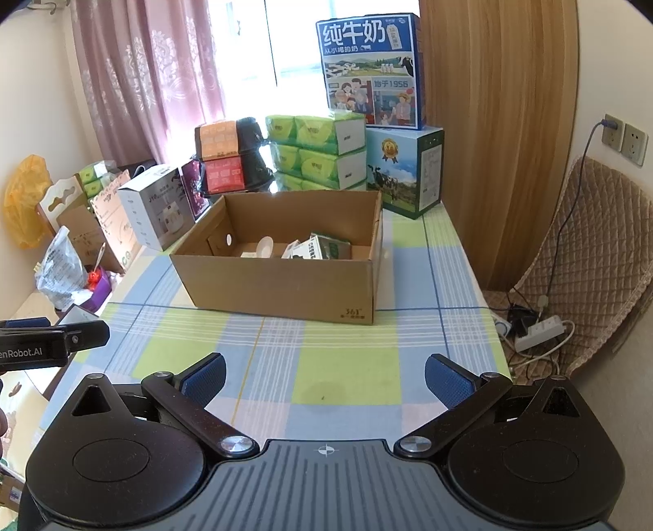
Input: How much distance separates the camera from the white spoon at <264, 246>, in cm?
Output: 59.8 cm
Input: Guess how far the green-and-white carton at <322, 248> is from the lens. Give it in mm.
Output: 523 mm
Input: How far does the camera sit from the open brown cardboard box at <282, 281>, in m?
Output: 0.446 m
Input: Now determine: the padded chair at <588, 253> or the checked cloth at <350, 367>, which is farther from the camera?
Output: the padded chair
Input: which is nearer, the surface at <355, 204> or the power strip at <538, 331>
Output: the surface at <355, 204>
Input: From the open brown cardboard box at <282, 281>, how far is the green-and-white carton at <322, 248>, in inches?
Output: 4.4 in
